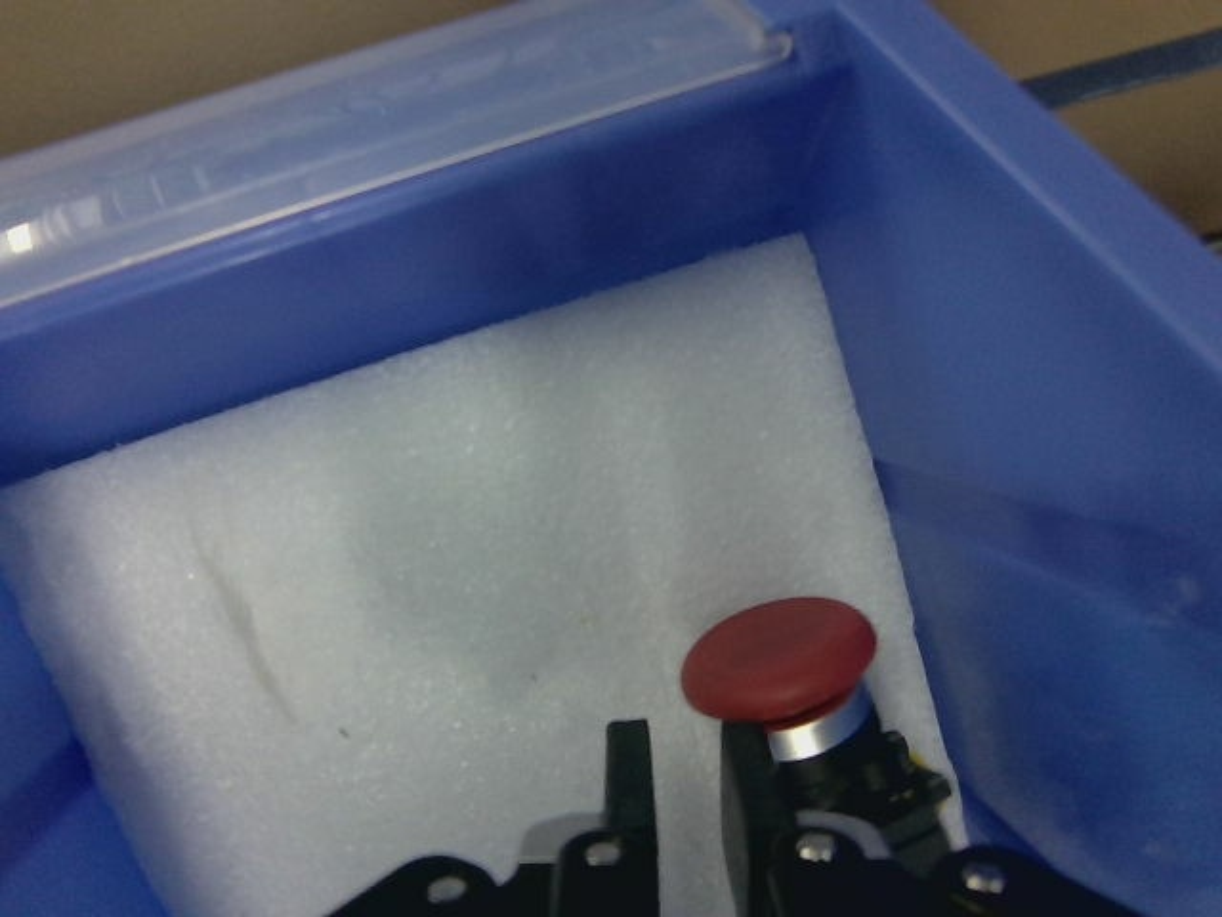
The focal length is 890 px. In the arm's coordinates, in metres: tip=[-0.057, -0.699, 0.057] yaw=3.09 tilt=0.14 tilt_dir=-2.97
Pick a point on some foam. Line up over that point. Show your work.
Foam: at (346, 616)
Spot straight below the gripper: (654, 715)
Offset right in the image ≈ -0.063 m
Offset up in the image ≈ 0.025 m
Image right, in the arm's axes = (cos(yaw), sin(yaw)) = (cos(3.09), sin(3.09)) = (-0.999, 0.052)
Image up, in the arm's axes = (-sin(yaw), cos(yaw)) = (-0.052, -0.999)
Move = offset right × image right + offset up × image up = -0.063 × (-0.999, 0.052) + 0.025 × (-0.052, -0.999) = (0.062, -0.028) m
Goal = tip + move = (-0.057, -0.699) + (0.062, -0.028) = (0.005, -0.727) m
Distance to move = √(0.062² + (-0.028)²) = 0.068 m
Lined up already (within 0.02 m)? 0.068 ≥ 0.02, so no
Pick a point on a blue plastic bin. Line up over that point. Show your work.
Blue plastic bin: at (1028, 319)
Spot straight below the gripper: (654, 715)
Offset right in the image ≈ 0.041 m
Offset up in the image ≈ 0.078 m
Image right, in the arm's axes = (cos(yaw), sin(yaw)) = (cos(3.09), sin(3.09)) = (-0.999, 0.052)
Image up, in the arm's axes = (-sin(yaw), cos(yaw)) = (-0.052, -0.999)
Move = offset right × image right + offset up × image up = 0.041 × (-0.999, 0.052) + 0.078 × (-0.052, -0.999) = (-0.045, -0.076) m
Goal = tip + move = (-0.057, -0.699) + (-0.045, -0.076) = (-0.102, -0.775) m
Distance to move = √((-0.045)² + (-0.076)²) = 0.088 m
Lined up already (within 0.02 m)? 0.088 ≥ 0.02, so no
